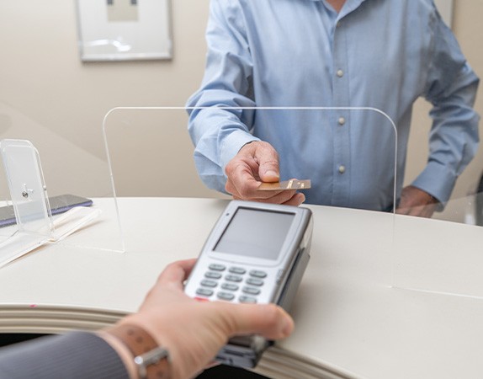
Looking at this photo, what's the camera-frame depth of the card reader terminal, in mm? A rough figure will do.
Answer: 928 mm
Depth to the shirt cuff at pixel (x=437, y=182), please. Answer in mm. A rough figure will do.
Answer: 1339 mm
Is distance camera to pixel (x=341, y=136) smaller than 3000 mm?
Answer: yes
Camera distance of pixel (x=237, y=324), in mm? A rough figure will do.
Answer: 837 mm
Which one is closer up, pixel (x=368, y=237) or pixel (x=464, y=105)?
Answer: pixel (x=368, y=237)
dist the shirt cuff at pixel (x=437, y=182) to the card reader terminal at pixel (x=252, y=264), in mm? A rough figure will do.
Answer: 523 mm
